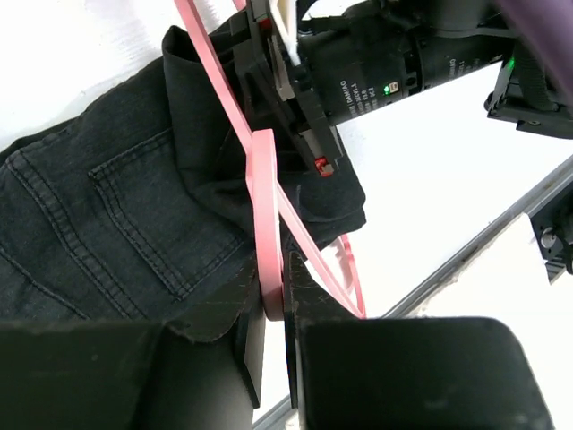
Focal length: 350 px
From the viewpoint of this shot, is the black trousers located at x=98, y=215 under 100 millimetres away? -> nope
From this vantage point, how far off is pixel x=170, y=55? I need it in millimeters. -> In this image, the depth of pixel x=170, y=55 is roughly 220 millimetres.
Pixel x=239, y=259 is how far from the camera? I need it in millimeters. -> Judging by eye, pixel x=239, y=259 is 290 millimetres from the camera.
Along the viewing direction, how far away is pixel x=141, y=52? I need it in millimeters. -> Looking through the camera, pixel x=141, y=52 is about 277 millimetres away.
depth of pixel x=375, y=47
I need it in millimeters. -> Measured from the camera, pixel x=375, y=47 is 184 millimetres away.
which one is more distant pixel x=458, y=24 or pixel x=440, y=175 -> Looking at pixel x=458, y=24 and pixel x=440, y=175, the one further back is pixel x=440, y=175.
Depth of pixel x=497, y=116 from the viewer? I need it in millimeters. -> Looking through the camera, pixel x=497, y=116 is about 196 millimetres away.
